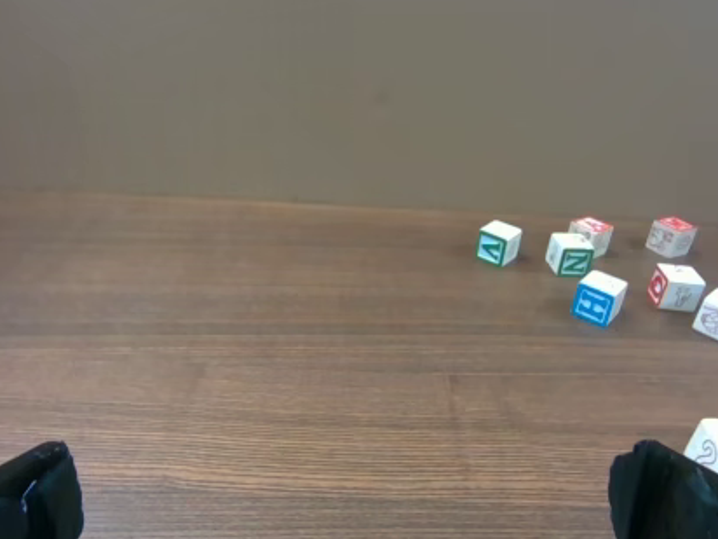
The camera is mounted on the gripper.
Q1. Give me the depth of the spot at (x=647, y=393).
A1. Depth: 0.379 m.

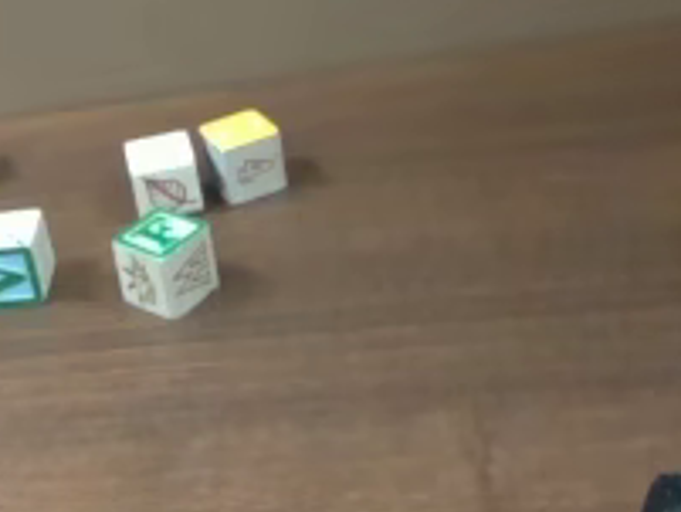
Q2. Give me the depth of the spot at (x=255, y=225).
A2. Depth: 0.490 m.

